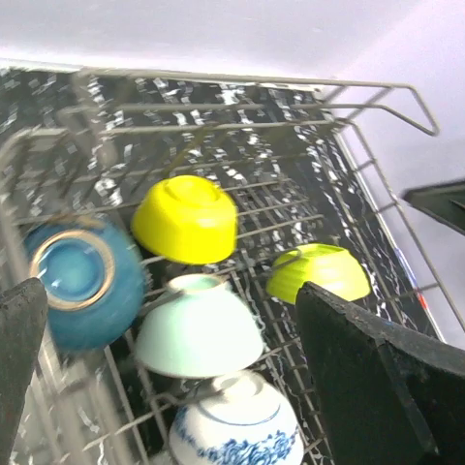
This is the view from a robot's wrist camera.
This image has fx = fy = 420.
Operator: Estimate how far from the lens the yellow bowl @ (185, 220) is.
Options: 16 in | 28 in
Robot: 16 in
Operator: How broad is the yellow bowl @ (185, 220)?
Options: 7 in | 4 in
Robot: 4 in
